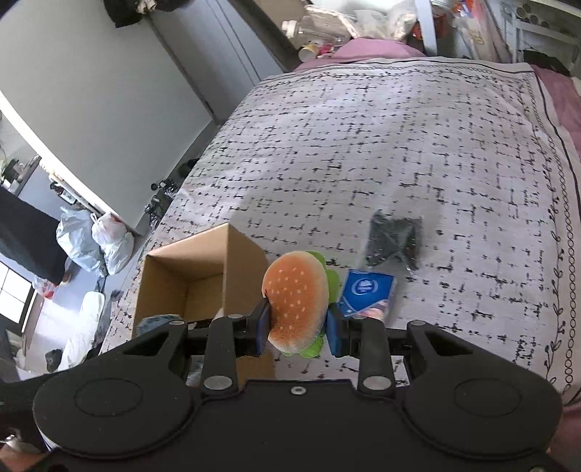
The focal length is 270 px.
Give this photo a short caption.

Gripper holding an orange and green object over a patterned bedspread

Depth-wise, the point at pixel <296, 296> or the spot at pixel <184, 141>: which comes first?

The point at pixel <296, 296>

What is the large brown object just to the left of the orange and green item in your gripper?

It is an open cardboard box.

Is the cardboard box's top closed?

No, the top of the box is open.

